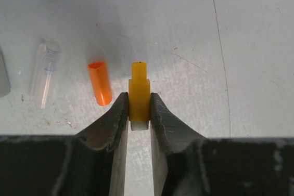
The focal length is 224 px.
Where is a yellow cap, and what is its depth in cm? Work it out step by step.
Pixel: (139, 91)
Edges: (139, 62), (139, 130)
Size in the image = 130 - 62 = 68 px
True size: about 4.1 cm
Distance = focal length * true size / size in the image = 224 * 4.1 / 68 = 13.5 cm
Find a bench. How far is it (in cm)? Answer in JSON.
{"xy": [259, 50], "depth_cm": 17.2}
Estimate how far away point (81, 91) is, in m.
0.166
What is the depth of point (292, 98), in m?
0.196
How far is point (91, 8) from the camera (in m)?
0.143
